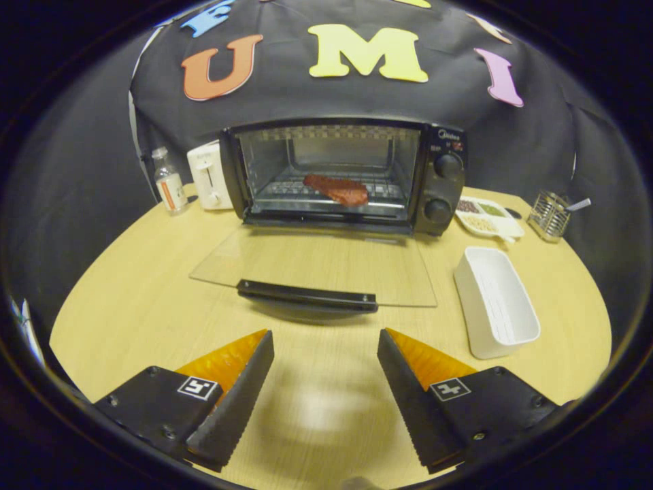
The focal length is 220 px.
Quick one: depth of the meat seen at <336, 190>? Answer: 33.0 cm
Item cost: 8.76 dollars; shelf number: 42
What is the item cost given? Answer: The item cost is 8.76 dollars.
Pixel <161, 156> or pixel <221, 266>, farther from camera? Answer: Pixel <161, 156>
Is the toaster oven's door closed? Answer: No, it's open.
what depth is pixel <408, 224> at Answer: 31.2 cm
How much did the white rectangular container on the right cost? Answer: Can't tell from the photo.
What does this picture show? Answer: A two-fingered gripper faces an open toaster oven with a reddish-brown piece of food inside, on a light wooden table with a few containers and colourful letters on a black cloth behind.
